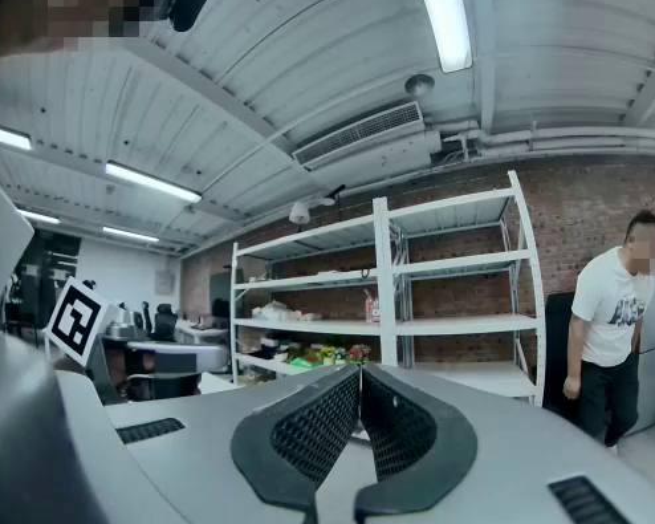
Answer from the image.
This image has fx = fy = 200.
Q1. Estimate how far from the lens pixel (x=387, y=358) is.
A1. Approximately 4.1 ft.

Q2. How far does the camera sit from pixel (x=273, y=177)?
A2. Approximately 8.9 ft.

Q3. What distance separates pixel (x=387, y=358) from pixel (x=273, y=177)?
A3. Approximately 8.7 ft.

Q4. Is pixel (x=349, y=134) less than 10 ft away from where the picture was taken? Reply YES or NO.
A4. YES.

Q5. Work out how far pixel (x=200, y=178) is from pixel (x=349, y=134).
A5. Approximately 7.5 ft.

